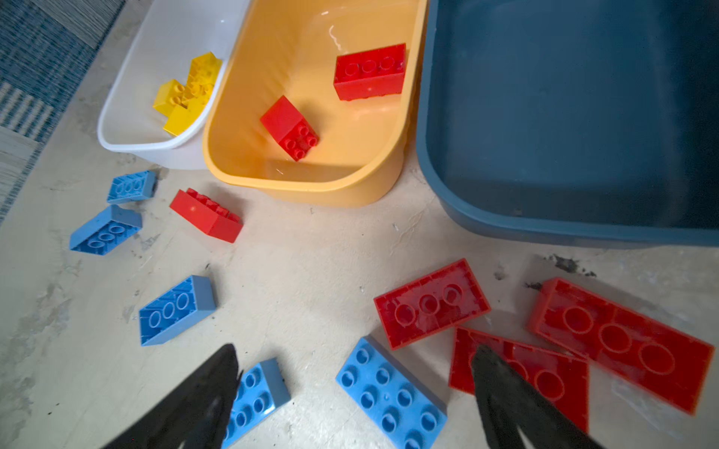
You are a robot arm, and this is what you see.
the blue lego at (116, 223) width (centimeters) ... 4
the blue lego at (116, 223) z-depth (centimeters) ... 28
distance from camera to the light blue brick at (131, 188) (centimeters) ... 31
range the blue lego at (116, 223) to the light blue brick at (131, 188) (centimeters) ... 5
